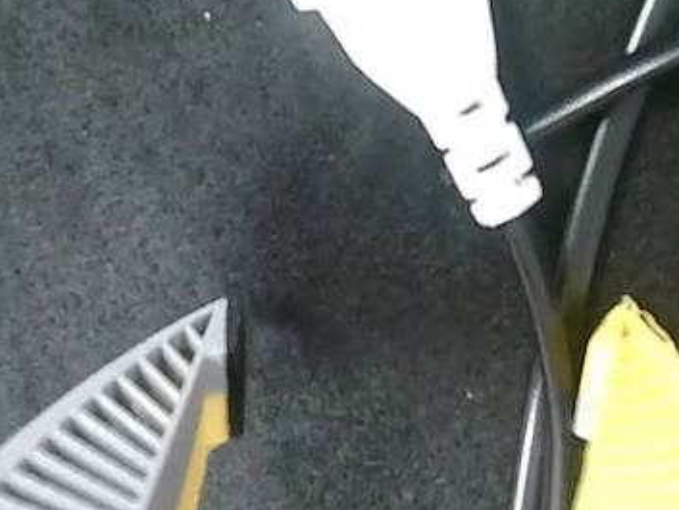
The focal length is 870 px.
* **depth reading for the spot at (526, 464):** 5 inches
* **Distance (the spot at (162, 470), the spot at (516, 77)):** 3 inches
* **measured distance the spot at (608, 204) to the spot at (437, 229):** 1 inch
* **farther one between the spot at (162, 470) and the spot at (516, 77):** the spot at (516, 77)
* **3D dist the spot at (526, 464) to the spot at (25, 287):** 3 inches
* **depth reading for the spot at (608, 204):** 5 inches
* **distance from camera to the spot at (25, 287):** 5 inches
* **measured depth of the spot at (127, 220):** 5 inches
